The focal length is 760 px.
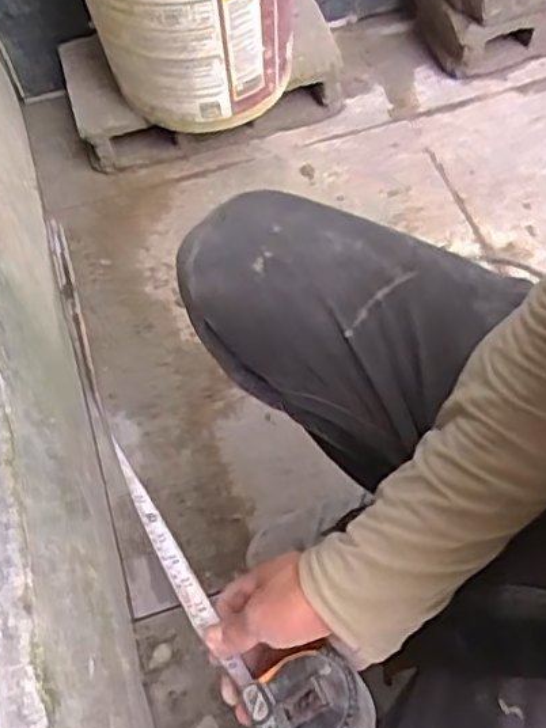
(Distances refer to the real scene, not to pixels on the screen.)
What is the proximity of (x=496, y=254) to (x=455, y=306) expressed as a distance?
23.78 inches

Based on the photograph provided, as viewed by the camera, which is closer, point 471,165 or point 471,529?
point 471,529

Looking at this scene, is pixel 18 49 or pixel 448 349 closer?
pixel 448 349

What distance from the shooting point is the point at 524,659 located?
45.6cm

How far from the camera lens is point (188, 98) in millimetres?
1003

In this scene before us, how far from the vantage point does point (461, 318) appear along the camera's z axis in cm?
48.5

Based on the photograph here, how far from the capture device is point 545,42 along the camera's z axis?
1.20 meters

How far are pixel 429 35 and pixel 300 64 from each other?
0.29m

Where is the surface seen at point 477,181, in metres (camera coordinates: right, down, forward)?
(0.304, -0.272, 1.115)

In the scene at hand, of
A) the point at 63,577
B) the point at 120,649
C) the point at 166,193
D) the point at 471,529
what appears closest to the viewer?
the point at 471,529

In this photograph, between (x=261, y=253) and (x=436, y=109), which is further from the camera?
(x=436, y=109)

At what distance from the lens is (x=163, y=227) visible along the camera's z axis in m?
1.10

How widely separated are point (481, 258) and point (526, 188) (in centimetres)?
14.5

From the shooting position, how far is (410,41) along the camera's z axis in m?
1.27

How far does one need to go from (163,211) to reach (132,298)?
153 millimetres

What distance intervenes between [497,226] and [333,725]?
0.79 m

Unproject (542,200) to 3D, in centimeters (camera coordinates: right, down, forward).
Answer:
(38.8, -23.6, 107.7)

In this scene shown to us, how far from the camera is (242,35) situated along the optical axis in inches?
36.64

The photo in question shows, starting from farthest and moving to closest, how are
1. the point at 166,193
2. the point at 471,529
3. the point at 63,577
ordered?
the point at 166,193 → the point at 63,577 → the point at 471,529

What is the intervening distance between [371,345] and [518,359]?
0.09 m

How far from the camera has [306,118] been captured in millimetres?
1182

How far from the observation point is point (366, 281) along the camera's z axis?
0.47 m

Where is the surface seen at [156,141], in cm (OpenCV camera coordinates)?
(-17.6, -33.7, 114.5)
